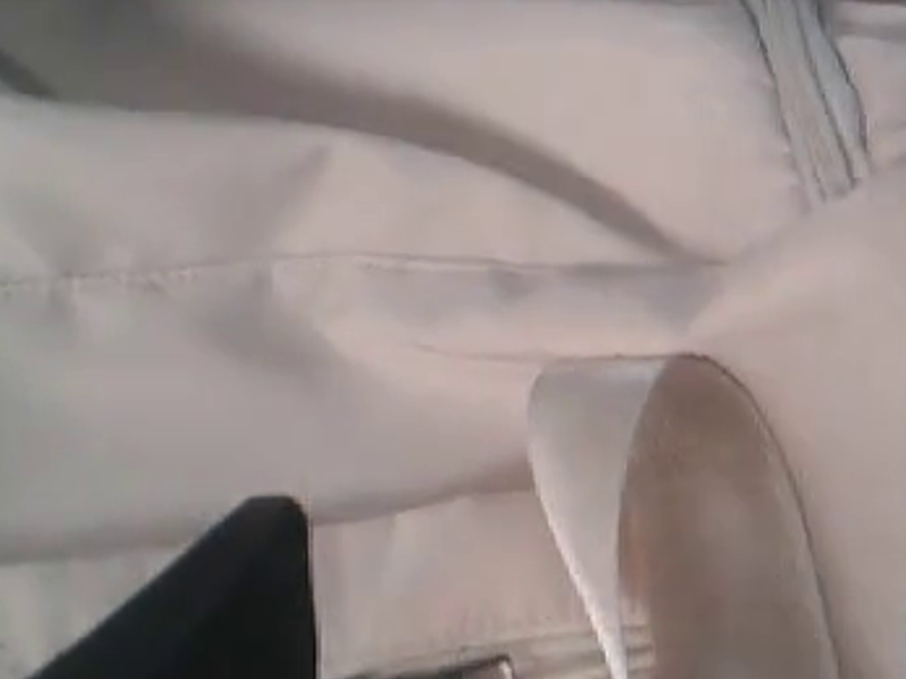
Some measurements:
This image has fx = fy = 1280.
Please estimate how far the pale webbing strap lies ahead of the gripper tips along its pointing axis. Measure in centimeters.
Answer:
about 14.2 centimeters
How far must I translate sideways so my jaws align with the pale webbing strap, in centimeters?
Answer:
right 1.2 centimeters
